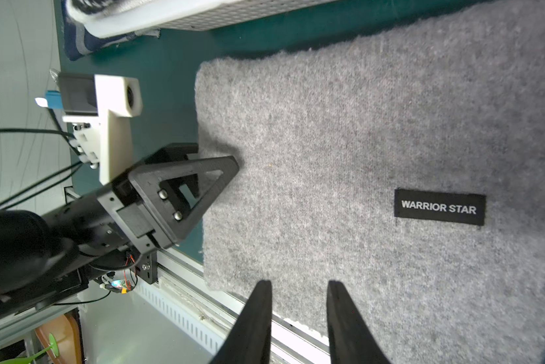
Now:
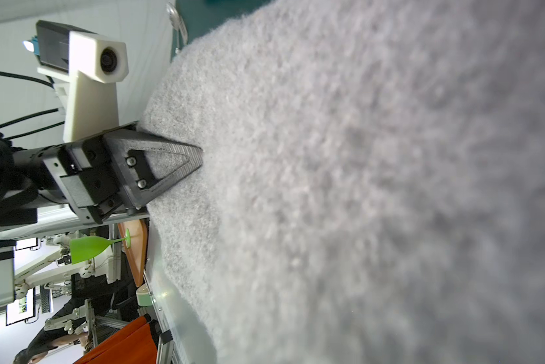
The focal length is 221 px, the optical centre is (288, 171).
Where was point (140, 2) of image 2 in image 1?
[14, 74]
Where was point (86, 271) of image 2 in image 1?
out of view
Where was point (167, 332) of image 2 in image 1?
out of view
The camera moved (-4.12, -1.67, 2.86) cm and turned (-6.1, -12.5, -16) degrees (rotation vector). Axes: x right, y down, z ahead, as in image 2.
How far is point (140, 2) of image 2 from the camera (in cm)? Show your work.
Same point in image 1: (14, 74)
Lens distortion: small, but non-square pixels can throw off triangulation
Depth: about 49.7 cm
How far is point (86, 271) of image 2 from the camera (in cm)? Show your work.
Same point in image 1: out of view, so can't triangulate
Depth: about 103.1 cm
